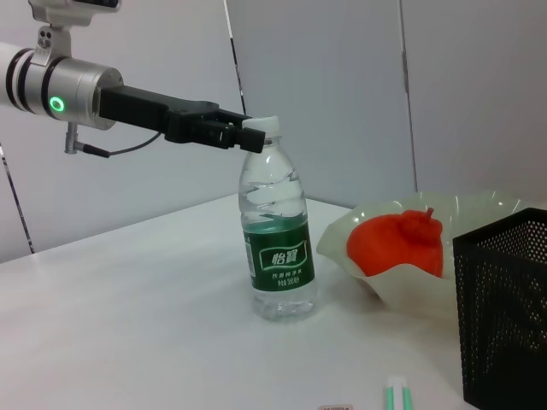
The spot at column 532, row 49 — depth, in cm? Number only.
47.0
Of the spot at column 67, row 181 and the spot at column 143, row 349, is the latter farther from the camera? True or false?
false
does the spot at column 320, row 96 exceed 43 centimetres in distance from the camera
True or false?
true
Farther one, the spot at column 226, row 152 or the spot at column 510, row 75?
spot at column 226, row 152
